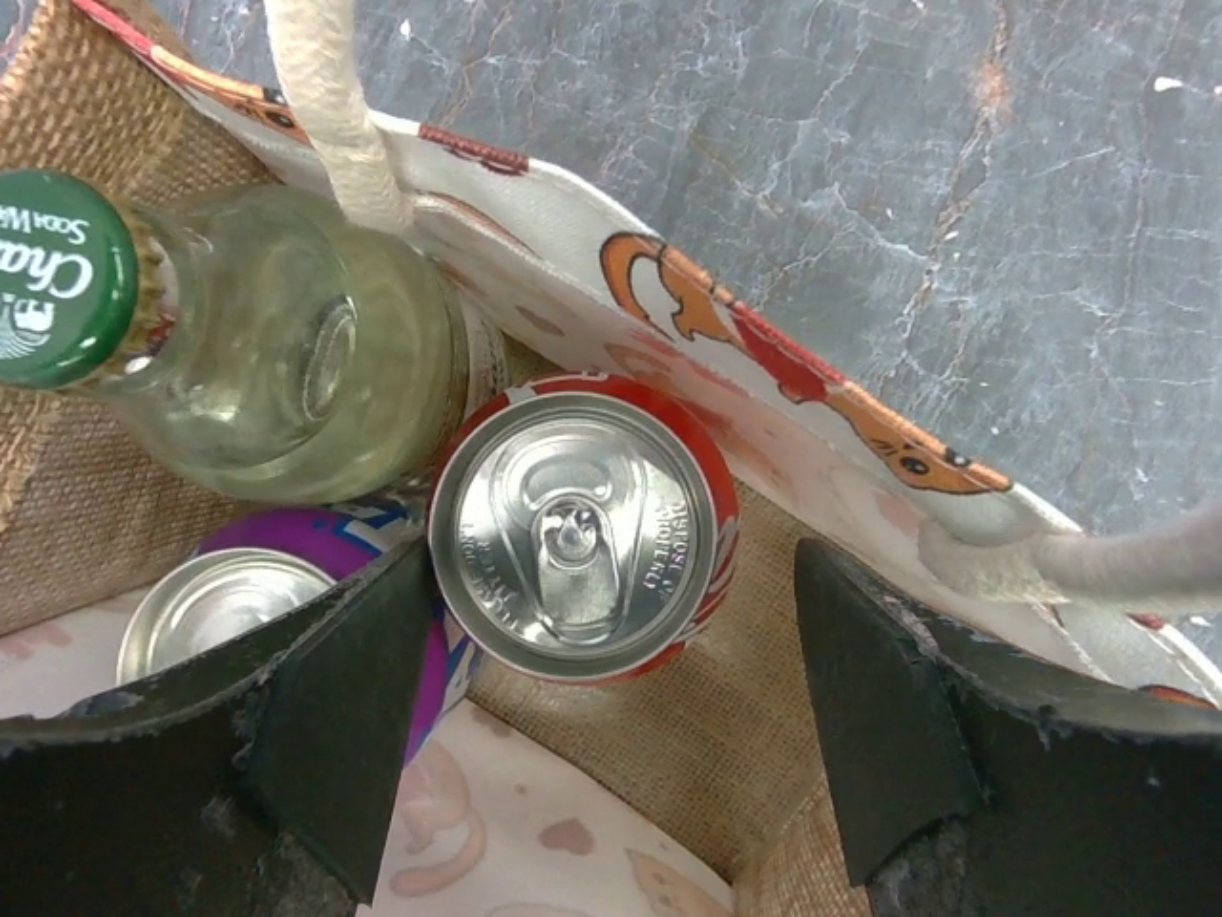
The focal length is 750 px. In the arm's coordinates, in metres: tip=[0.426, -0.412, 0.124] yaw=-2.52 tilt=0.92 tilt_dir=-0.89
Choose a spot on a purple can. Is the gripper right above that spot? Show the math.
Purple can: at (340, 535)
Spot straight below the gripper: (610, 553)
Gap right in the picture ≈ -0.056 m
Gap up in the picture ≈ 0.004 m
Picture right, in the arm's axes = (cos(yaw), sin(yaw)) = (cos(-2.52), sin(-2.52)) = (-0.813, -0.582)
Picture up, in the arm's axes = (-sin(yaw), cos(yaw)) = (0.582, -0.813)
Move = gap right × picture right + gap up × picture up = -0.056 × (-0.813, -0.582) + 0.004 × (0.582, -0.813) = (0.048, 0.029) m
Target = tip + move = (0.426, -0.412) + (0.048, 0.029) = (0.474, -0.383) m
Distance to move = √(0.048² + 0.029²) = 0.056 m
Lined up (within 0.02 m)? 0.056 ≥ 0.02, so no
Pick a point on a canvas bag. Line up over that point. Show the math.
Canvas bag: at (541, 253)
Spot straight below the gripper: (610, 553)
Gap right in the picture ≈ -0.009 m
Gap up in the picture ≈ 0.052 m
Picture right, in the arm's axes = (cos(yaw), sin(yaw)) = (cos(-2.52), sin(-2.52)) = (-0.813, -0.582)
Picture up, in the arm's axes = (-sin(yaw), cos(yaw)) = (0.582, -0.813)
Move = gap right × picture right + gap up × picture up = -0.009 × (-0.813, -0.582) + 0.052 × (0.582, -0.813) = (0.038, -0.037) m
Target = tip + move = (0.426, -0.412) + (0.038, -0.037) = (0.464, -0.449) m
Distance to move = √(0.038² + (-0.037)²) = 0.053 m
Already lined up (within 0.02 m)? 0.053 ≥ 0.02, so no
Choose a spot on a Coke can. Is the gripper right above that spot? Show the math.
Coke can: at (583, 514)
Spot straight below the gripper: (610, 553)
Gap right in the picture ≈ -0.004 m
Gap up in the picture ≈ 0.008 m
Picture right, in the arm's axes = (cos(yaw), sin(yaw)) = (cos(-2.52), sin(-2.52)) = (-0.813, -0.582)
Picture up, in the arm's axes = (-sin(yaw), cos(yaw)) = (0.582, -0.813)
Move = gap right × picture right + gap up × picture up = -0.004 × (-0.813, -0.582) + 0.008 × (0.582, -0.813) = (0.008, -0.004) m
Target = tip + move = (0.426, -0.412) + (0.008, -0.004) = (0.434, -0.416) m
Distance to move = √(0.008² + (-0.004)²) = 0.009 m
Lined up (within 0.02 m)? 0.009 < 0.02, so yes
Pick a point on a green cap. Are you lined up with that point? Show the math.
Green cap: at (69, 262)
Spot straight below the gripper: (610, 553)
Gap right in the picture ≈ -0.059 m
Gap up in the picture ≈ 0.041 m
Picture right, in the arm's axes = (cos(yaw), sin(yaw)) = (cos(-2.52), sin(-2.52)) = (-0.813, -0.582)
Picture up, in the arm's axes = (-sin(yaw), cos(yaw)) = (0.582, -0.813)
Move = gap right × picture right + gap up × picture up = -0.059 × (-0.813, -0.582) + 0.041 × (0.582, -0.813) = (0.072, 0.001) m
Target = tip + move = (0.426, -0.412) + (0.072, 0.001) = (0.498, -0.411) m
Distance to move = √(0.072² + 0.001²) = 0.072 m
Lined up (within 0.02 m)? 0.072 ≥ 0.02, so no
